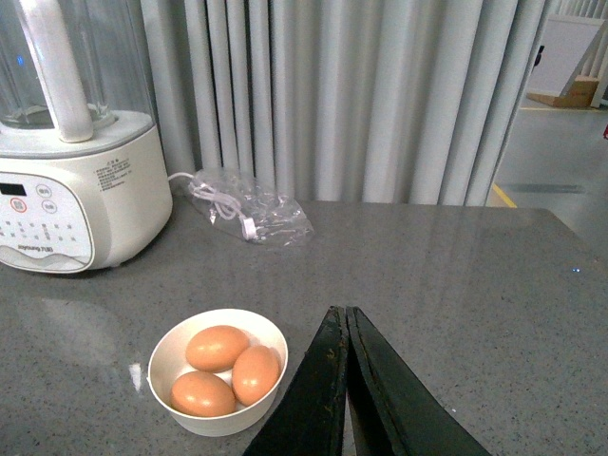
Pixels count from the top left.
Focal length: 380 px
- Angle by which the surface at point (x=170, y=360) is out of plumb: 24 deg
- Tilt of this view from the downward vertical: 61 deg
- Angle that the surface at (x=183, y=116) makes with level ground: 85 deg
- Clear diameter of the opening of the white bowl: 11.0 centimeters
